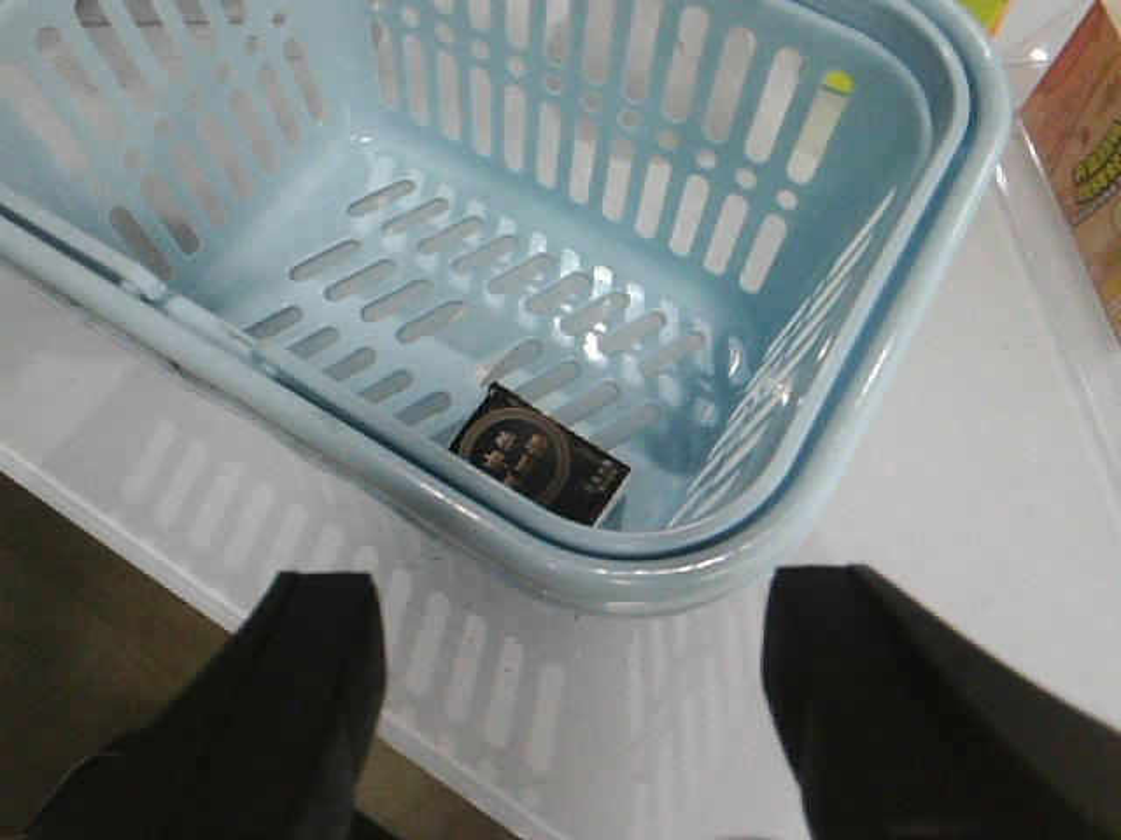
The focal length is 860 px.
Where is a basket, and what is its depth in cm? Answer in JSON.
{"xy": [675, 219], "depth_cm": 40.2}
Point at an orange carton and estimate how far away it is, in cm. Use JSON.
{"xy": [1072, 114], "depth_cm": 44.8}
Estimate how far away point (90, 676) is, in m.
1.119
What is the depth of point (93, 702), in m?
1.105
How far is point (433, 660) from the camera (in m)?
0.367
